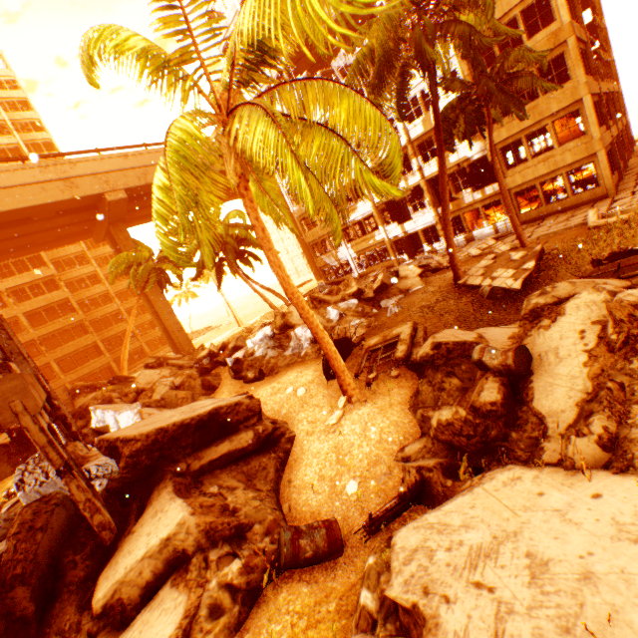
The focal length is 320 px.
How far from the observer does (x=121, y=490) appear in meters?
6.78

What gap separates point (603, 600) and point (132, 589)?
564 centimetres

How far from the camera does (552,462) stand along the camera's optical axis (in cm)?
428

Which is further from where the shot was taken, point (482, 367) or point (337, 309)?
point (337, 309)

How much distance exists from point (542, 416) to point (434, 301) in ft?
32.2

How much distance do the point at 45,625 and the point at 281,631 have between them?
4.08 meters

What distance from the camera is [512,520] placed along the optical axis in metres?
3.30

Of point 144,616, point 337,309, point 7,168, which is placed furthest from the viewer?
point 7,168

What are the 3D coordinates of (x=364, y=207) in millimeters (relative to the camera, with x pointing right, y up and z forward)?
(4159, 10192, 29250)

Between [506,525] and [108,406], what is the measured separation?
46.5ft

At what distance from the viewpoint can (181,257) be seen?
6.16m

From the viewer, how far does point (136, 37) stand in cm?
496

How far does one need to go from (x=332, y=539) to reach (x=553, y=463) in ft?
10.9

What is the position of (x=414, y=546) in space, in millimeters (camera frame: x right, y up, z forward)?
(1056, -2527, 3539)

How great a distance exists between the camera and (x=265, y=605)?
172 inches

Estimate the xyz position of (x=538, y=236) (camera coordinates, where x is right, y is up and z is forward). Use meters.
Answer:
(11.77, 4.40, 17.08)

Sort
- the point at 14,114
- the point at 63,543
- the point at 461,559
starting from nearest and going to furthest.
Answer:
1. the point at 461,559
2. the point at 63,543
3. the point at 14,114

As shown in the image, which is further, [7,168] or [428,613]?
[7,168]

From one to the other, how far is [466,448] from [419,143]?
24.5 metres

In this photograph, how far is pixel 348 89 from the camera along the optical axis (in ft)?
17.4

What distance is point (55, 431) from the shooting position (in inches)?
246

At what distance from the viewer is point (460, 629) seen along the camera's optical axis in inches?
97.8
